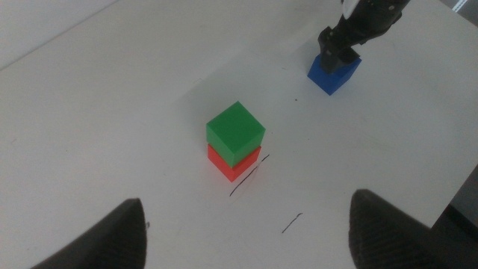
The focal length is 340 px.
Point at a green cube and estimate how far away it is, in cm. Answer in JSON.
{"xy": [234, 130], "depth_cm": 37.7}
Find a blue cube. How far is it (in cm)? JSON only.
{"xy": [329, 81], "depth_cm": 53.5}
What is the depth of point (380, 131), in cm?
53.3
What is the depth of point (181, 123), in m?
0.522
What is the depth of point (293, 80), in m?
0.571
